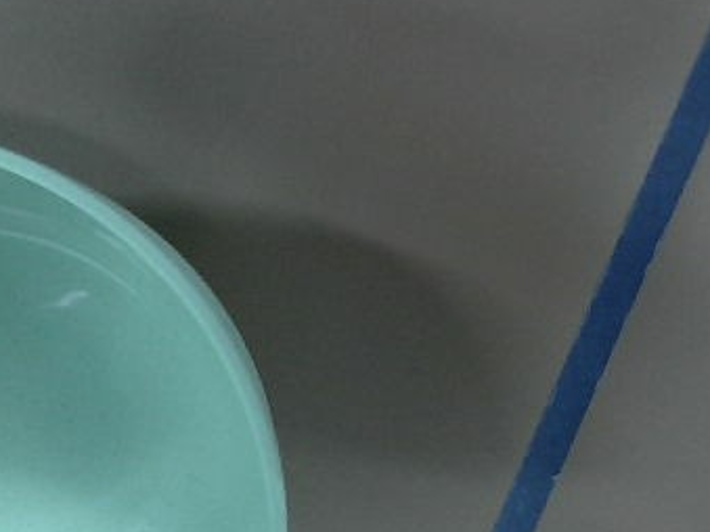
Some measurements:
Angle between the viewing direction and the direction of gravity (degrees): 8
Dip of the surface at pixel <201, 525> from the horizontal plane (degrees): 46
